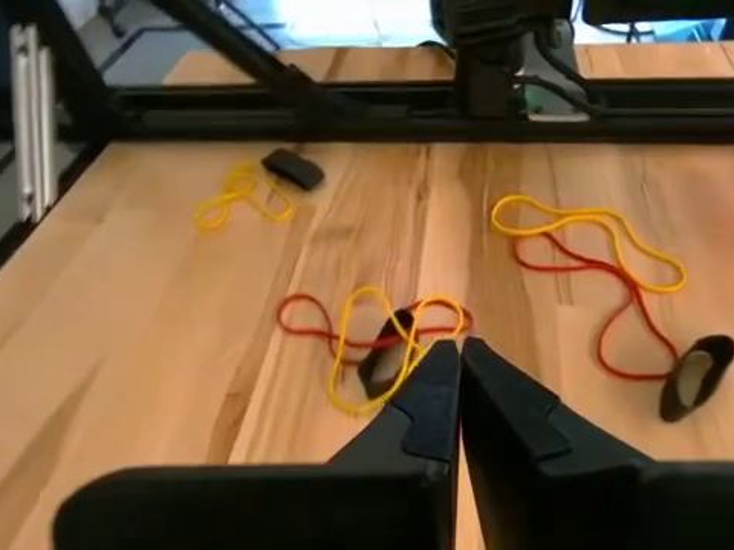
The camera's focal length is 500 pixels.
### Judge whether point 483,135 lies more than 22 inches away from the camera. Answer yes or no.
No

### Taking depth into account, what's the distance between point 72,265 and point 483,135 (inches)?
13.3

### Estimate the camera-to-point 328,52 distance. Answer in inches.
22.7

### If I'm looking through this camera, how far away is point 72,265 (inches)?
15.3

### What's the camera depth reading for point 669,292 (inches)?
11.6

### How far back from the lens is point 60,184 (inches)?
18.0

